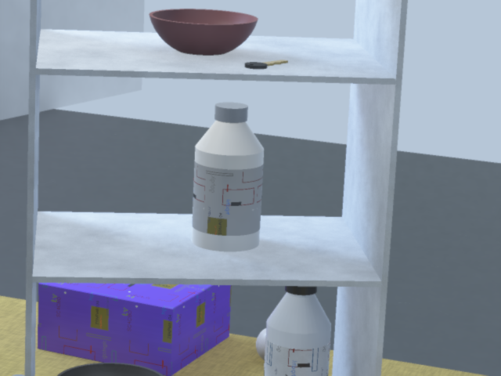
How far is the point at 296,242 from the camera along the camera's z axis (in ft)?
4.941

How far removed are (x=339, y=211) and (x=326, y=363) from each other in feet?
11.857

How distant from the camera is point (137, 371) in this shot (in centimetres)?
158.0

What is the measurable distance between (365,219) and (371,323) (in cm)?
10.0

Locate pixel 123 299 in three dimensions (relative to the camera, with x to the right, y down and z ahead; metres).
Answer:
(-0.132, 0.115, 1.668)

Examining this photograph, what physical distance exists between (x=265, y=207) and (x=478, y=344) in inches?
51.88

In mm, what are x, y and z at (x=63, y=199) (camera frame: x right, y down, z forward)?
(-590, 36, 5095)

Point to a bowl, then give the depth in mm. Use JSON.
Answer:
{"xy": [201, 34], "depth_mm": 1395}

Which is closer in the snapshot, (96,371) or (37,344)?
(96,371)

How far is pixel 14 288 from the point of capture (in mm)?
4188

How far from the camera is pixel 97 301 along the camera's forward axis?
1.681m

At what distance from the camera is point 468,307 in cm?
421.7

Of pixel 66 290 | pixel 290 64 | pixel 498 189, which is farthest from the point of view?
pixel 498 189

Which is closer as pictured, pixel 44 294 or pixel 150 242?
pixel 150 242

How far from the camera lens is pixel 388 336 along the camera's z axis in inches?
156.00

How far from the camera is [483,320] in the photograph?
4.116 metres

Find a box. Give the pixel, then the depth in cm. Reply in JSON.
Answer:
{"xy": [133, 322], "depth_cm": 166.8}

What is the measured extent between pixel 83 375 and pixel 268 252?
24.2cm

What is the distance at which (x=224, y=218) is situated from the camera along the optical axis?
1.457 m
